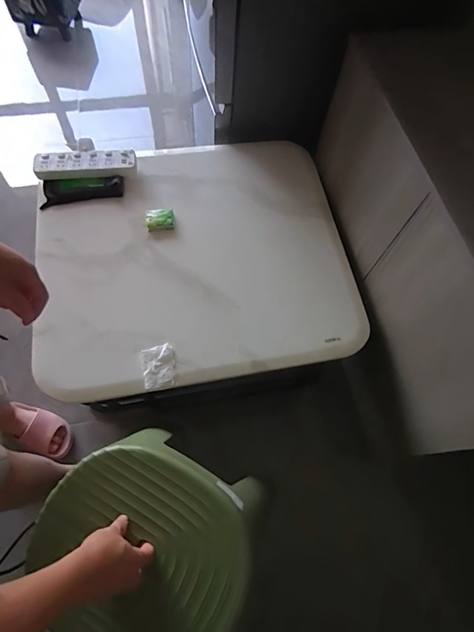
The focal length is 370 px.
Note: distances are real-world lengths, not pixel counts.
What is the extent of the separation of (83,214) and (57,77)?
1.546 metres

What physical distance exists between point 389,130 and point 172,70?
209.0cm

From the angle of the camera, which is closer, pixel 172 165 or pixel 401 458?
pixel 172 165

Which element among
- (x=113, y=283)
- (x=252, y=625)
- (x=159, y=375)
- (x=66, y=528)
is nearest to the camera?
(x=66, y=528)

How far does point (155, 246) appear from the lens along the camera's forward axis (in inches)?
38.45

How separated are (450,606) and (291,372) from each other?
2.780 feet

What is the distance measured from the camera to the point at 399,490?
135.7 cm

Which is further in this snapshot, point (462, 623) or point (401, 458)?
point (401, 458)

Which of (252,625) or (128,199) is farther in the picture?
(252,625)

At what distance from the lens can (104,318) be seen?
34.80 inches

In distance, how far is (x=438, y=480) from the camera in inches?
50.61

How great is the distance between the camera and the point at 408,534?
1.291 meters

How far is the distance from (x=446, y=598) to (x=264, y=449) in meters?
0.747

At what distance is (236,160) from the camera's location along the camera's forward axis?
107.0 cm

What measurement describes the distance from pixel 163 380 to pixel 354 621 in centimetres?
108.3

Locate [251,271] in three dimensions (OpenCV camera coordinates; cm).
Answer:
(3.9, -11.9, 100.2)

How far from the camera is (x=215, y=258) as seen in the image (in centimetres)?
100.7

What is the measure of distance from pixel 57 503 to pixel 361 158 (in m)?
0.919

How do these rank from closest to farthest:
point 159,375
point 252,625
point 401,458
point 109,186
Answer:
point 159,375, point 109,186, point 252,625, point 401,458

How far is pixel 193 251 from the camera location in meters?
1.000

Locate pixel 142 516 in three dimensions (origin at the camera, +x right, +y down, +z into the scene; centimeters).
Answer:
(-13.8, 29.3, 54.5)

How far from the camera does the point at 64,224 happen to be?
3.214 feet

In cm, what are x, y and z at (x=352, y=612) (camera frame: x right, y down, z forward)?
(38.0, 97.4, 122.4)
